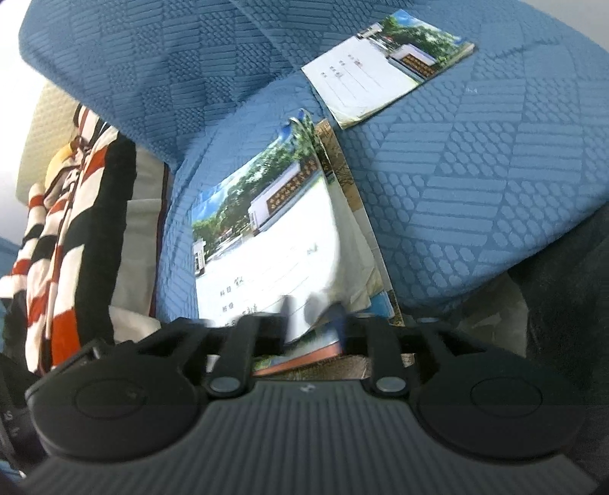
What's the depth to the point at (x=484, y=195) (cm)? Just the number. 18.6
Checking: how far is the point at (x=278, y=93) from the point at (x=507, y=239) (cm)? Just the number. 38.5
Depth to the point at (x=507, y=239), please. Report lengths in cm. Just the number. 16.6
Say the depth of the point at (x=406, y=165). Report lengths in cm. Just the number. 23.8
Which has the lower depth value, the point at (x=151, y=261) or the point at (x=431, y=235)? point at (x=431, y=235)
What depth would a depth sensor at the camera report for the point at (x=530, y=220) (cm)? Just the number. 15.8
